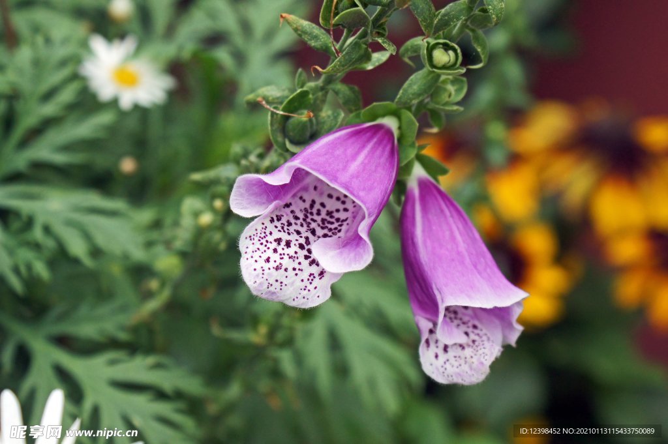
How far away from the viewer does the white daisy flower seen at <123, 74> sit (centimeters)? 37.0 centimeters.
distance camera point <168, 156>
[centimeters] 37.7 centimeters.
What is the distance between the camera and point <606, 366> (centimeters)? 52.0 centimeters.
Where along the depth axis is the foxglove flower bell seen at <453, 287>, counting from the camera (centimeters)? 24.9 centimeters.
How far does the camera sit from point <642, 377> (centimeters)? 53.0 centimeters.
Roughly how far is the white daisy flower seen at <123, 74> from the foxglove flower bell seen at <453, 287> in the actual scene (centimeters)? 17.2 centimeters.
